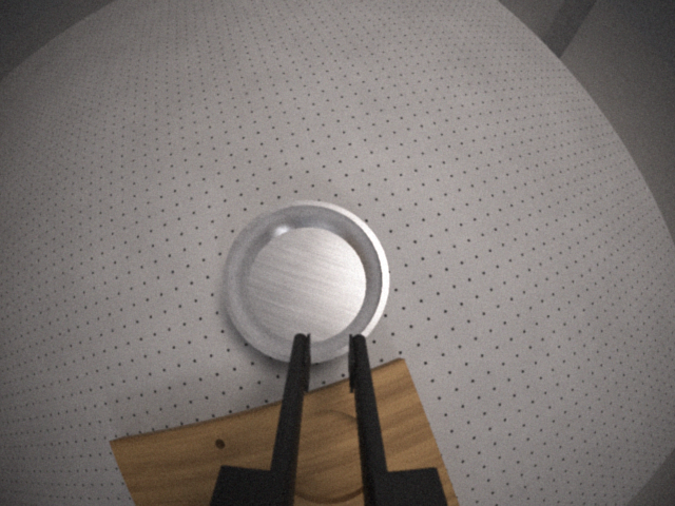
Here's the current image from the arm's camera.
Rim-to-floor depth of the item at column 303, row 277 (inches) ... 0.6
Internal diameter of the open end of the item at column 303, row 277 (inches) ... 3.2
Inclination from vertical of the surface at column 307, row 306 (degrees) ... 90
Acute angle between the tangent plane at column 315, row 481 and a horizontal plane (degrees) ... 0
